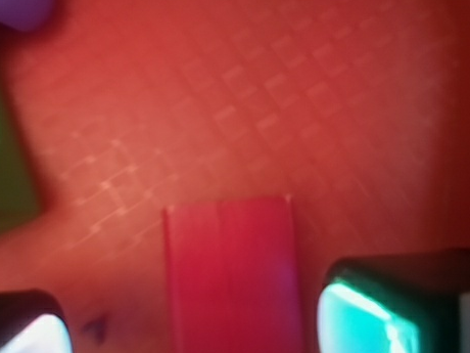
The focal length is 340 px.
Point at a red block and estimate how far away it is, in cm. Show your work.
Position in the image: (230, 251)
Edges: (172, 323), (300, 312)
Span in pixels = √((300 − 172)² + (323 − 312)²) = 128 px
Real span ≈ 2.8 cm
Depth = focal length × real span / span in pixels = 340 × 2.8 / 128 = 7.4 cm
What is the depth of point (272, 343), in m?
0.072
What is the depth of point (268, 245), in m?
0.074
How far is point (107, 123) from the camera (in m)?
0.092
